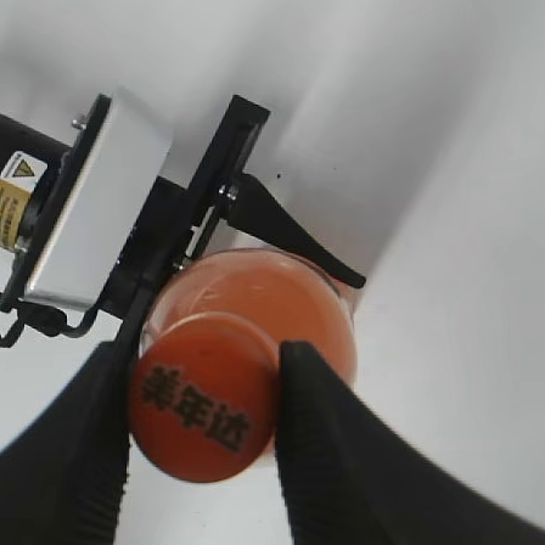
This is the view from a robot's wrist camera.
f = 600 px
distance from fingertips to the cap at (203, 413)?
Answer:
Roughly 0.012 m.
